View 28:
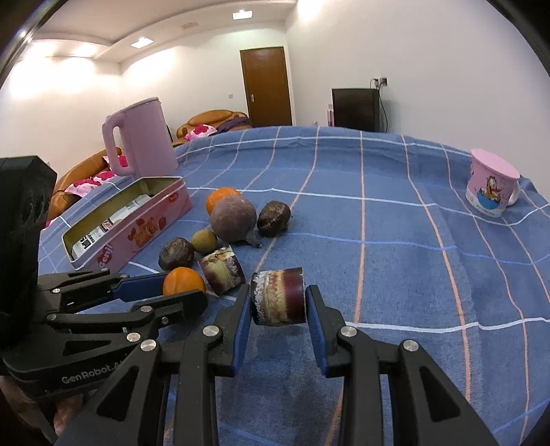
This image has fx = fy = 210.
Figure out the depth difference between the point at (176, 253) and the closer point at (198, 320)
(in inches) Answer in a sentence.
The depth of the point at (176, 253) minus the depth of the point at (198, 320) comes out to 1.5 in.
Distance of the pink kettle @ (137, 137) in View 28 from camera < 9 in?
no
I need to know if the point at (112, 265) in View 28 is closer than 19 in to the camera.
yes
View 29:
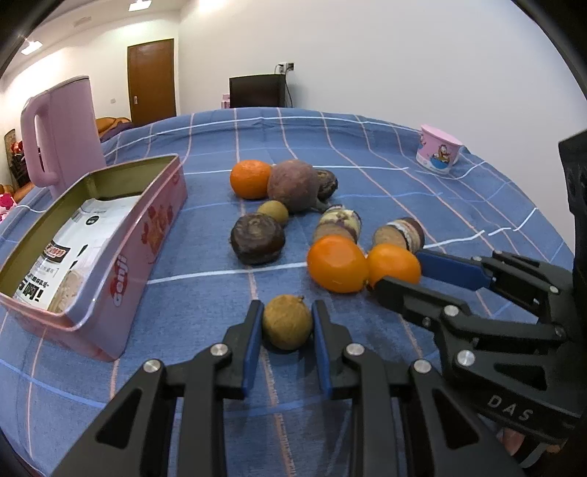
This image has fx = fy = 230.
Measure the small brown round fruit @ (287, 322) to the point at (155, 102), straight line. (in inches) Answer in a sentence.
The direct distance between the small brown round fruit @ (287, 322) and the point at (155, 102) works out to 179.8 in.
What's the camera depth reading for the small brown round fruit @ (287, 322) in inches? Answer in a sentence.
Along the camera's viewing axis, the small brown round fruit @ (287, 322) is 4.0 in out.
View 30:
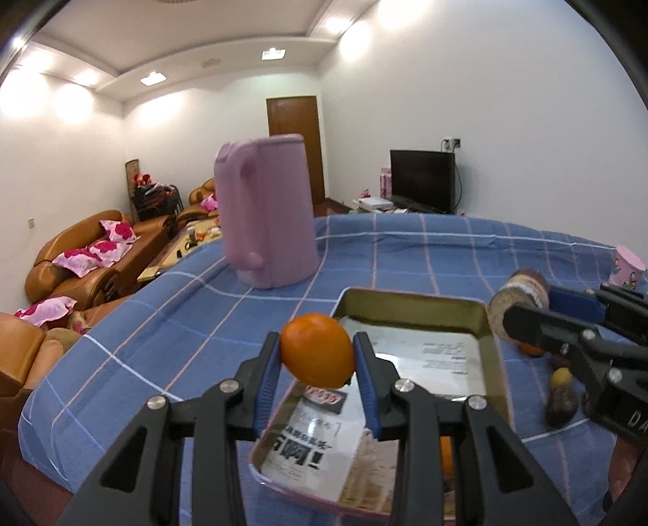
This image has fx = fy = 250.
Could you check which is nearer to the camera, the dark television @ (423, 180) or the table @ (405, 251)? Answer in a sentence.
From the camera's viewpoint, the closer of the dark television @ (423, 180) and the table @ (405, 251) is the table.
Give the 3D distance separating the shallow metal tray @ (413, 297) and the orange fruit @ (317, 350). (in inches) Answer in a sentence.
The distance of the shallow metal tray @ (413, 297) from the orange fruit @ (317, 350) is about 6.4 in.
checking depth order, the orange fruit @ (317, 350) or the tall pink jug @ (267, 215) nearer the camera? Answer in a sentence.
In the depth comparison of the orange fruit @ (317, 350) and the tall pink jug @ (267, 215), the closer one is the orange fruit.
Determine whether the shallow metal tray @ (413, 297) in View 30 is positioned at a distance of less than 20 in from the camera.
yes
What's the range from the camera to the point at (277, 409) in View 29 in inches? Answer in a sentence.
The depth of the point at (277, 409) in View 29 is 3.4 in.
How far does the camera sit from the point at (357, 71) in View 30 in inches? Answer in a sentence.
The range from the camera to the point at (357, 71) in View 30 is 88.0 in.
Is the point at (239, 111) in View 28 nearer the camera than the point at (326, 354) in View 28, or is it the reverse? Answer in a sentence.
Comparing the point at (239, 111) in View 28 and the point at (326, 354) in View 28, the smaller distance from the camera belongs to the point at (326, 354) in View 28.
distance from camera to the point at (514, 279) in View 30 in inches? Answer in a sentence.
Looking through the camera, the point at (514, 279) in View 30 is about 4.0 in away.
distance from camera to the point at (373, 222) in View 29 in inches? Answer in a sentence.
The point at (373, 222) in View 29 has a depth from the camera of 8.0 in.
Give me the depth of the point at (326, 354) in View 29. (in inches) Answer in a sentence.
Measured from the camera, the point at (326, 354) in View 29 is 3.1 in away.
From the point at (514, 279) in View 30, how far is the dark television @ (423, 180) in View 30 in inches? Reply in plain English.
Straight-line distance, the point at (514, 279) in View 30 to the dark television @ (423, 180) in View 30: 73.2 in.
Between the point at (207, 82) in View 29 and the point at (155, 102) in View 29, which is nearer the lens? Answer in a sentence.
In the comparison between the point at (155, 102) in View 29 and the point at (207, 82) in View 29, the closer to the camera is the point at (207, 82) in View 29.
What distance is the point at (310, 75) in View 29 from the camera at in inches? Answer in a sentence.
The range from the camera to the point at (310, 75) in View 29 is 48.2 in.
